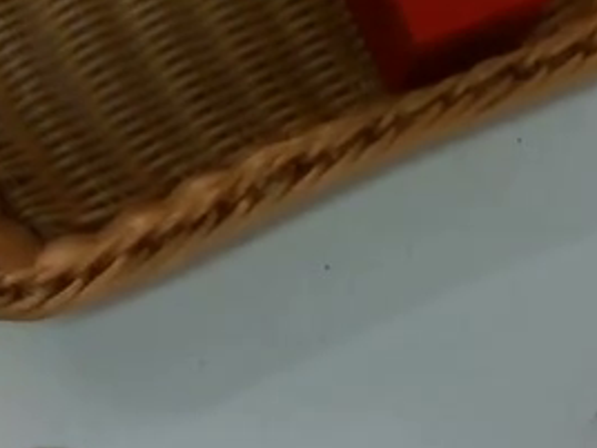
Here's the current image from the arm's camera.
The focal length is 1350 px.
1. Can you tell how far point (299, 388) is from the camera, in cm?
45.0 cm.
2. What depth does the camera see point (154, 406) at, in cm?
44.4 cm.
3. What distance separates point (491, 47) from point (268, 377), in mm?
132 mm.
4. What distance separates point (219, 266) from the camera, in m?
0.464 m.
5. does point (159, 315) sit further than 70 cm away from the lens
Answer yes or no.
No.
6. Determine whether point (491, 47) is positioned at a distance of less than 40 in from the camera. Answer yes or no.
Yes.
